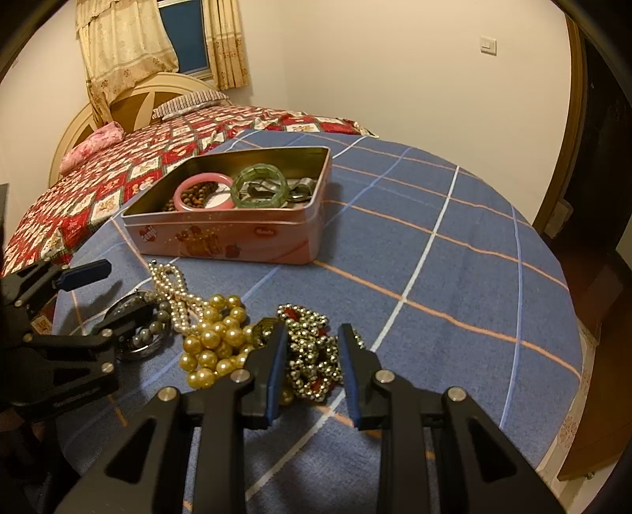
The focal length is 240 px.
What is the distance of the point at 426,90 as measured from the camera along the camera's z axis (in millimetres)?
974

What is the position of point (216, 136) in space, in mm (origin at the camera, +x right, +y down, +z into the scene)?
(-230, -333, 508)

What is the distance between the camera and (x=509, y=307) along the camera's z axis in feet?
0.443

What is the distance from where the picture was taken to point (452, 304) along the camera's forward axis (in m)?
0.149

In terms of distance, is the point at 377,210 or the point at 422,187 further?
the point at 422,187

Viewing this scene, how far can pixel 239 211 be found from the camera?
164 millimetres

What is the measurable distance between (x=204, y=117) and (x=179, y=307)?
50.58 inches

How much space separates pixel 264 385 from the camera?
73 millimetres

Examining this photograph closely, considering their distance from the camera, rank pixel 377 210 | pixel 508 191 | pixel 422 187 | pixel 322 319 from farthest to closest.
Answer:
pixel 508 191 > pixel 422 187 > pixel 377 210 > pixel 322 319

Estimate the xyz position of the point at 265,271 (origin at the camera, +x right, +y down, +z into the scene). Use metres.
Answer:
(-0.034, 0.002, 0.187)

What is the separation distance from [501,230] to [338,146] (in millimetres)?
295

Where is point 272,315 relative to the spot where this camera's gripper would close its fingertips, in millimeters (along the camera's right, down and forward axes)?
(-25, -6, 29)

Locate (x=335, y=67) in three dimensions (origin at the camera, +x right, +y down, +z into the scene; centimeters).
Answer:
(21.3, -158.3, 140.2)

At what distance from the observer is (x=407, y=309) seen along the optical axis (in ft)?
0.501

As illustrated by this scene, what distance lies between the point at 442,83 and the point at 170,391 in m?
1.523

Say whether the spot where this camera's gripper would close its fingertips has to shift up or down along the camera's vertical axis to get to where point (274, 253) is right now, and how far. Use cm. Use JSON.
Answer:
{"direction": "up", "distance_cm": 4.9}

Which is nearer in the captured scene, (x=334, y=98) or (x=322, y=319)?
(x=322, y=319)

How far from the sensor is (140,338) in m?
0.128

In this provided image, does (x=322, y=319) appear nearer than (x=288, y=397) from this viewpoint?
No

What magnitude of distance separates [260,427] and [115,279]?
0.218 metres

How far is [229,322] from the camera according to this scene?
0.141m

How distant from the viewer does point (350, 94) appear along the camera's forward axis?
1458 mm

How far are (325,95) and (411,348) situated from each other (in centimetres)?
218.1

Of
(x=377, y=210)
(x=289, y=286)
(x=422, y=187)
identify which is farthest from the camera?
(x=422, y=187)

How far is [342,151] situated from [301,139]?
89mm

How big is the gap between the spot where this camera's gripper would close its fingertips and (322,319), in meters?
0.015

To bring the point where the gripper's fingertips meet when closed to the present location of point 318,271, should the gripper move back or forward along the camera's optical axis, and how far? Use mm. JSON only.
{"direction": "forward", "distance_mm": 55}
